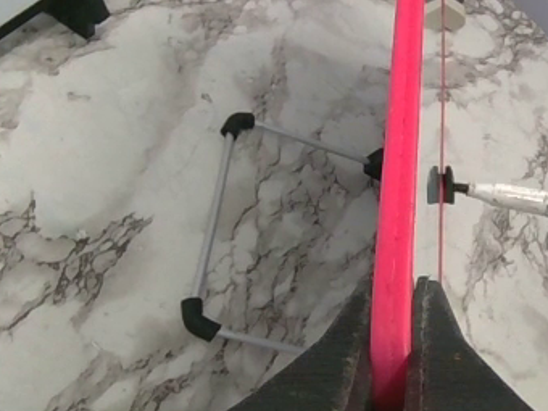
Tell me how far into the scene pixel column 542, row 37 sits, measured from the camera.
~75.3 cm
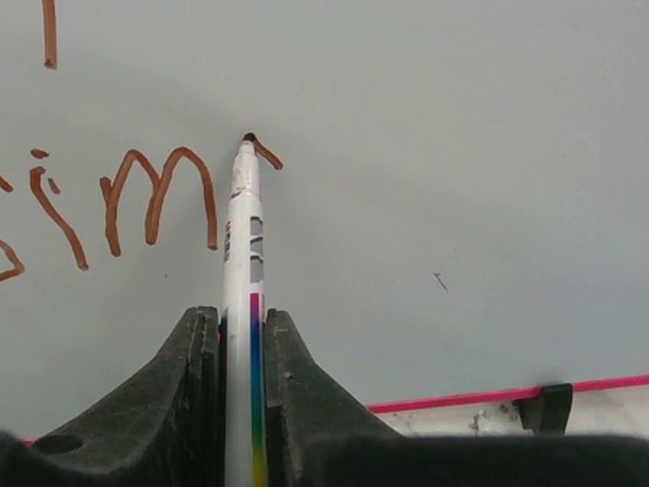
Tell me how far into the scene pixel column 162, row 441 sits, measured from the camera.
~7.3 cm
